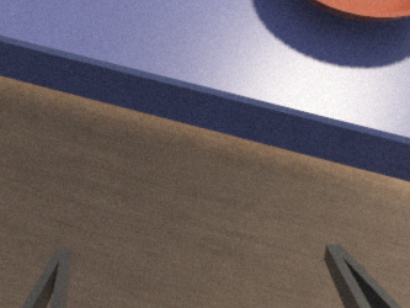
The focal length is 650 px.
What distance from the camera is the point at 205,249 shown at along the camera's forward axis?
4.022ft

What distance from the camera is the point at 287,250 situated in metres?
1.249

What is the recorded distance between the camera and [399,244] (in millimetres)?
1291

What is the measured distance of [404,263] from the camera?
126.9cm

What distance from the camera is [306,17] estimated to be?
335 millimetres

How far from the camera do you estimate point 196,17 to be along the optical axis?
32.6cm
